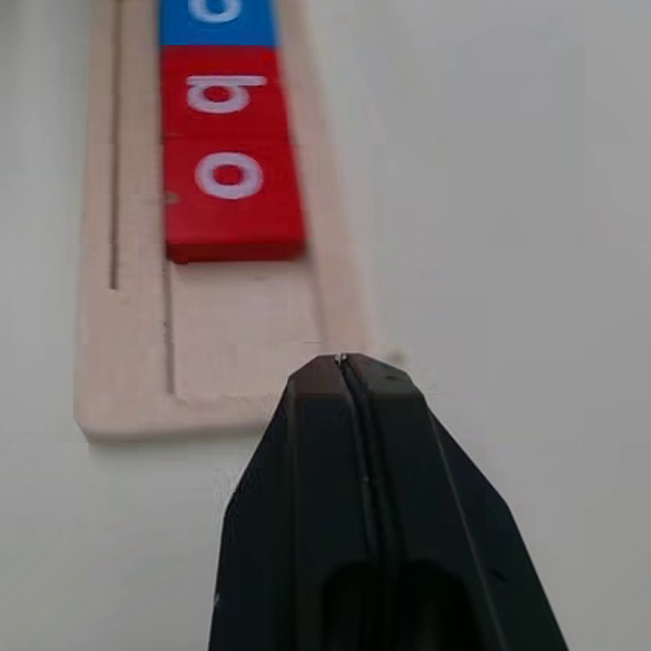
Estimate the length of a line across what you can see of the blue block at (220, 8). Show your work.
Real size ≈ 3.1 cm
Endpoints: (160, 8), (272, 8)
Size in the image = 272 - 160 = 112 px
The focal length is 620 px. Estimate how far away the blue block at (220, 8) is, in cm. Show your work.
Depth = focal length × real size / size in the image = 620 × 3.1 / 112 = 17.2 cm
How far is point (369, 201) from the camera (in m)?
0.16
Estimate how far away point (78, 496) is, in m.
0.12
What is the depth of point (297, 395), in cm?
7.7
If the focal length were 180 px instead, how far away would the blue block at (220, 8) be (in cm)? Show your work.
Depth = focal length × real size / size in the image = 180 × 3.1 / 112 = 5.0 cm
